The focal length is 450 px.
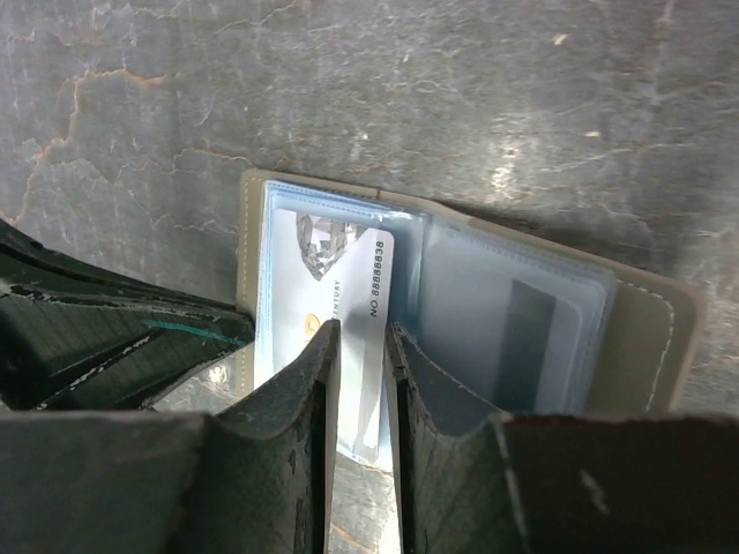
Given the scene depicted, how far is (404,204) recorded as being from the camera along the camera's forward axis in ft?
0.486

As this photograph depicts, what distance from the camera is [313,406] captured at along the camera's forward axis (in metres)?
0.082

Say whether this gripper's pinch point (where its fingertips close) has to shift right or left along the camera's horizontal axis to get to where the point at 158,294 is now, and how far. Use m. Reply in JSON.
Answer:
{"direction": "left", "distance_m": 0.077}

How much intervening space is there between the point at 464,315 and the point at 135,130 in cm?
19.0

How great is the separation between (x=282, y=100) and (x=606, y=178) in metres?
0.115

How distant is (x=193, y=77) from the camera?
0.193m

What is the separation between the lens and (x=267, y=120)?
0.575 feet

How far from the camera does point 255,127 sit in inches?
7.04

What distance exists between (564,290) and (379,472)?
11.1 centimetres

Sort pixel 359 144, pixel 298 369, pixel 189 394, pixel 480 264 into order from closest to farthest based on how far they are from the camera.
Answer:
pixel 298 369
pixel 480 264
pixel 359 144
pixel 189 394

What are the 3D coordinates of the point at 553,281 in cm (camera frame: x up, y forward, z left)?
(-0.1, 11.2, -4.6)

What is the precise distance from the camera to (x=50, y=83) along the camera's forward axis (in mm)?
259

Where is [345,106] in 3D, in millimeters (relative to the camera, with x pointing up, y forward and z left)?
(59, 155, 7)

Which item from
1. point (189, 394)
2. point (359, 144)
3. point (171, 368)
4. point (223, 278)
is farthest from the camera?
point (189, 394)

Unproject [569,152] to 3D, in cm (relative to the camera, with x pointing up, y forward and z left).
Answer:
(3.4, 12.0, -5.4)

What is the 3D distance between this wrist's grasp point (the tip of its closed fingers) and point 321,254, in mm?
30

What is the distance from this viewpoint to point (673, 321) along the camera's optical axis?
108 millimetres

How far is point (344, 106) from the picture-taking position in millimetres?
155

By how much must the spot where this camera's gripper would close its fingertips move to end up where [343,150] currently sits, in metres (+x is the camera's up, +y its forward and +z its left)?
(0.062, 0.009, 0.006)

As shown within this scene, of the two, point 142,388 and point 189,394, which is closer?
point 142,388

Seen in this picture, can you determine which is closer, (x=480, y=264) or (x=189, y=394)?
(x=480, y=264)

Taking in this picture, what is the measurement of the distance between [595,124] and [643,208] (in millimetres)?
25

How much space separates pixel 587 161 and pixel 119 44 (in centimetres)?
21.9

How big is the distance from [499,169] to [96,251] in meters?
0.245

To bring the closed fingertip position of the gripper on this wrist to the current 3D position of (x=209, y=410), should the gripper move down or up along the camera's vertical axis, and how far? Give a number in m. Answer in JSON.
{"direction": "down", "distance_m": 0.052}

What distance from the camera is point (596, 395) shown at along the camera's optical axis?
0.116 metres

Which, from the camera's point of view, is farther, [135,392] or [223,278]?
[223,278]
